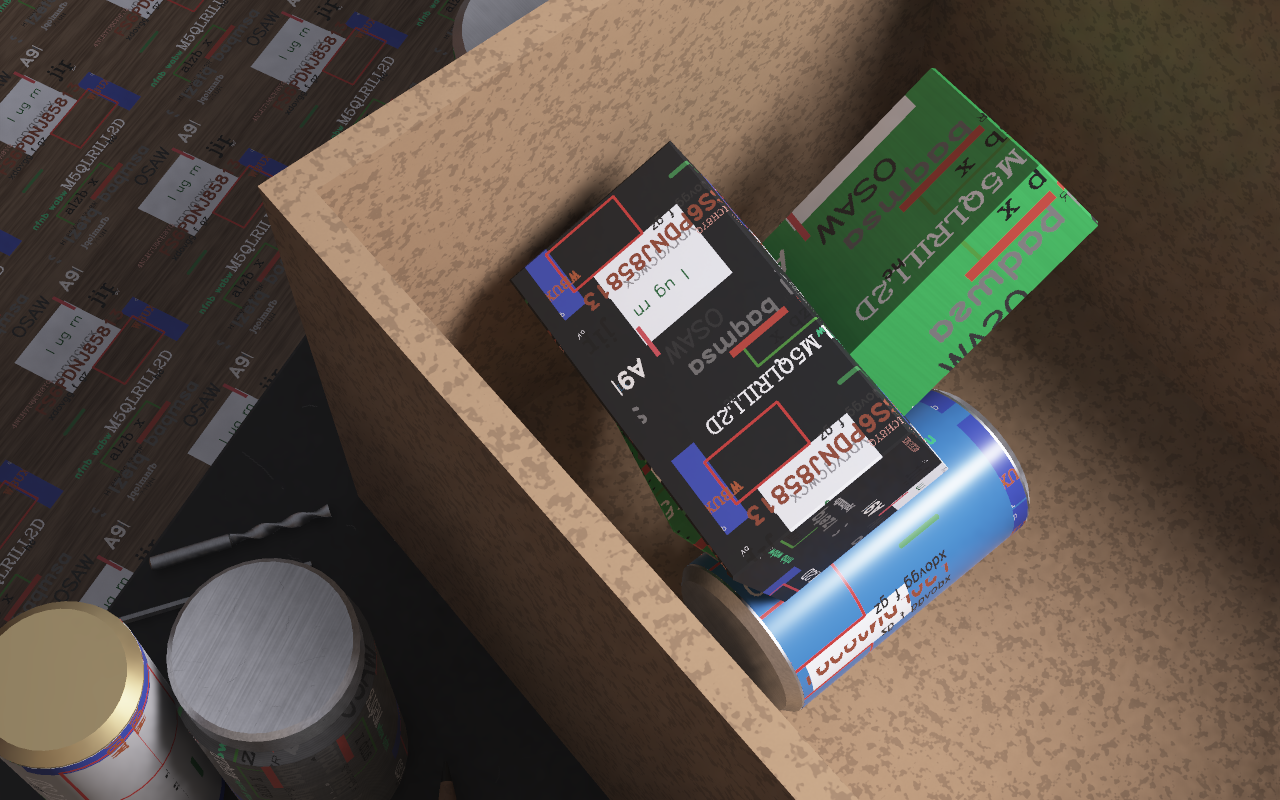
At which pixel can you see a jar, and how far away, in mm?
(286, 686), 564 mm

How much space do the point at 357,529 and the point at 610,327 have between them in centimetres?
16.9

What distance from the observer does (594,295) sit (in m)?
0.613

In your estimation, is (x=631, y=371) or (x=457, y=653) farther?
(x=457, y=653)

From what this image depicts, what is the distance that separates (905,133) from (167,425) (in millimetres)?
1173

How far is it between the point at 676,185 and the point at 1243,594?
283 mm

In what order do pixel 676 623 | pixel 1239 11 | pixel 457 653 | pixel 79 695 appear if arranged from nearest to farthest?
pixel 676 623, pixel 79 695, pixel 1239 11, pixel 457 653

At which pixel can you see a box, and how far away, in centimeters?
(725,377), 59.1 centimeters

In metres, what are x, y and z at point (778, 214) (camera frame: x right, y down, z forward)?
(0.059, -0.079, 0.775)

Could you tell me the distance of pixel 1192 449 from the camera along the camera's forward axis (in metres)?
0.734

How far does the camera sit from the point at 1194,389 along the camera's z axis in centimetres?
73.9

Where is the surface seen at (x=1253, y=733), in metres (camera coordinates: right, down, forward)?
(0.229, 0.125, 0.680)

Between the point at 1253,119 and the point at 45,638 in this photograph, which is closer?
the point at 45,638

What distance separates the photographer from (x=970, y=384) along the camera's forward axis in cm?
74.7

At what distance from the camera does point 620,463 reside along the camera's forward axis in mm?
730

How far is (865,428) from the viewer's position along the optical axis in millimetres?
571

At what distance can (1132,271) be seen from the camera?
72.5 cm

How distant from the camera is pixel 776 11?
64.2 centimetres

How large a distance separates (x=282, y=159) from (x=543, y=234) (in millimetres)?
1227
